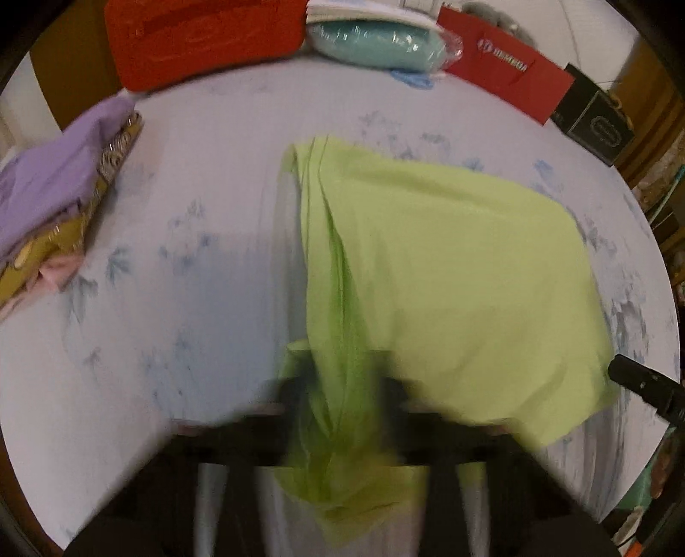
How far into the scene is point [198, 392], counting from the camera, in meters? Around 0.149 meters
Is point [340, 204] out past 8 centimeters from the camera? Yes
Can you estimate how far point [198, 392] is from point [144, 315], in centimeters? Around 7.5 centimeters
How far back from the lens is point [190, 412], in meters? Around 0.143 meters
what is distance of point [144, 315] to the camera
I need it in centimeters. Around 16.2 centimeters
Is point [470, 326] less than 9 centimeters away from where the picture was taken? No
